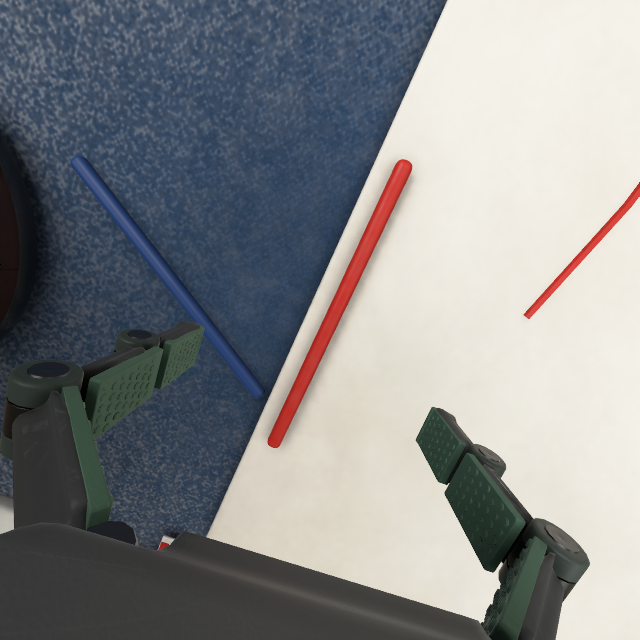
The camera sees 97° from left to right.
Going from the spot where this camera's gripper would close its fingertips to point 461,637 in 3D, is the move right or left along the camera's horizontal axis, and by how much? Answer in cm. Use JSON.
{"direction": "right", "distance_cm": 2.5}

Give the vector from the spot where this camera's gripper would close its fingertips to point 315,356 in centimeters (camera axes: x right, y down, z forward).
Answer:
(-0.4, 2.0, 28.4)

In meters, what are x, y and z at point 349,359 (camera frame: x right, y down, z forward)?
(0.049, 0.066, 0.473)

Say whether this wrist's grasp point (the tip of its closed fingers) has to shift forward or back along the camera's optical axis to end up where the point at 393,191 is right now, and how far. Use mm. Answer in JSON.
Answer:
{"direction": "forward", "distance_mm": 229}

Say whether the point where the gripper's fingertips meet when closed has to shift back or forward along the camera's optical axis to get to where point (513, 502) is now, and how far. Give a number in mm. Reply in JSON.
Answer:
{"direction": "back", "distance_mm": 61}

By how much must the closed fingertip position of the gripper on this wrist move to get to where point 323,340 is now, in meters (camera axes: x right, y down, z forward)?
(0.009, -0.006, 0.278)

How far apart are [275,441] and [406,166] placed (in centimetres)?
47.1

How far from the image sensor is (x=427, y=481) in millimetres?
521

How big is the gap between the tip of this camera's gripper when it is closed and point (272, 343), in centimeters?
34.1

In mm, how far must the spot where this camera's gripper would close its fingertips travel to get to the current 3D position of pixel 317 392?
333

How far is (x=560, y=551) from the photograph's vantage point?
0.285 ft

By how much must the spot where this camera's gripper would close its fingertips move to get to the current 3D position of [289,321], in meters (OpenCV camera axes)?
(-0.049, -0.036, 0.322)

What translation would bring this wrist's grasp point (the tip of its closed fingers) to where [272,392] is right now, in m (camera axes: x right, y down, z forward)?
(-0.079, 0.088, 0.326)

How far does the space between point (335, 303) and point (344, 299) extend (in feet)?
0.049

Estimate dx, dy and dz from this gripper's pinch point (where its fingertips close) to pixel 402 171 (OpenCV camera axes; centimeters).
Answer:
(11.7, -24.2, 22.3)

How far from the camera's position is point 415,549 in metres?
0.555

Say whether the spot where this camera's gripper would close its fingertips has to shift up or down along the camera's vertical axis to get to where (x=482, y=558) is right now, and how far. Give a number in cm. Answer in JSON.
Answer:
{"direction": "down", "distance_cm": 4.8}

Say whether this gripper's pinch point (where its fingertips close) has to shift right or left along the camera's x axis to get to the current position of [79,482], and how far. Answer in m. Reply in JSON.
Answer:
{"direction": "left", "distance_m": 0.045}

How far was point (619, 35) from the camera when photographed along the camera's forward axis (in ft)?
1.208
